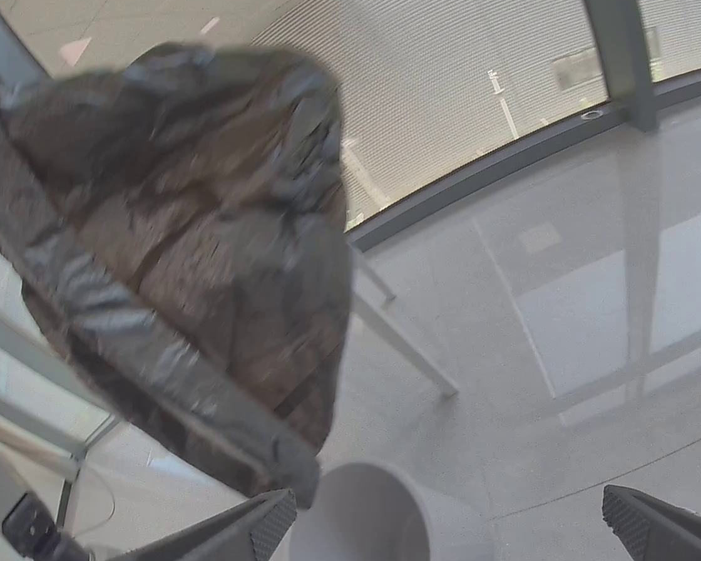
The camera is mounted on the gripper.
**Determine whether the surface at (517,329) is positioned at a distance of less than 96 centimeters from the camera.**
Yes.

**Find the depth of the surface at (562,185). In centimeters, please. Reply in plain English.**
The surface at (562,185) has a depth from the camera of 76.8 centimeters.

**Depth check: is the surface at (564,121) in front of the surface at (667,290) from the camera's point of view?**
No.

